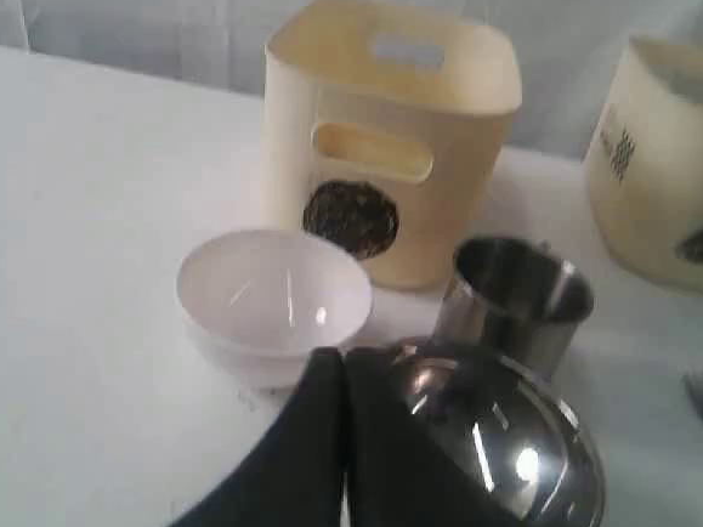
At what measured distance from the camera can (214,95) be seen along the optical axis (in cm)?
68.9

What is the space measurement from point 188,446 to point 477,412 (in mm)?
148

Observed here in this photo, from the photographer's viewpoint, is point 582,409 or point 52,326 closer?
point 52,326

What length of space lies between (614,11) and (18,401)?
0.694 meters

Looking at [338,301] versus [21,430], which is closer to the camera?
[21,430]

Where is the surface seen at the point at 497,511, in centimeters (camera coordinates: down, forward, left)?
(2.7, 6.8, -1.6)

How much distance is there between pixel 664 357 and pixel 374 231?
0.767ft

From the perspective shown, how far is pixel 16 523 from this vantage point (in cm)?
26.1

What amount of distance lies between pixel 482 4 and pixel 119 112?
16.70 inches

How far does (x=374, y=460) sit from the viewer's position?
3.10 inches

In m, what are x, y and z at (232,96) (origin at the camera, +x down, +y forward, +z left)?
(-0.198, 0.697, 0.141)

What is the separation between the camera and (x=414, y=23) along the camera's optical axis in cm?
55.6

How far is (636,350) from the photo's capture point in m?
0.452

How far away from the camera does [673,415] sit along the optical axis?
0.404 metres

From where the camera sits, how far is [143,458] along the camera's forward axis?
29.9 cm

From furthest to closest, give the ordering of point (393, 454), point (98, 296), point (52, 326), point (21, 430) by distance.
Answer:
point (98, 296) → point (52, 326) → point (21, 430) → point (393, 454)

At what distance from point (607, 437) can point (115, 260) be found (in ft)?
1.119

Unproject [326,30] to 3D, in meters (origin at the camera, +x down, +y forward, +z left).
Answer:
(-0.214, 0.540, 0.023)

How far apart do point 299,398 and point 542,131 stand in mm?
745

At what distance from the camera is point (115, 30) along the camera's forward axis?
0.740 meters

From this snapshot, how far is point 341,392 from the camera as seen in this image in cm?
9.7

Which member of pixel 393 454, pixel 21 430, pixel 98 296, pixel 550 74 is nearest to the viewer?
pixel 393 454

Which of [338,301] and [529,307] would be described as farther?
[529,307]
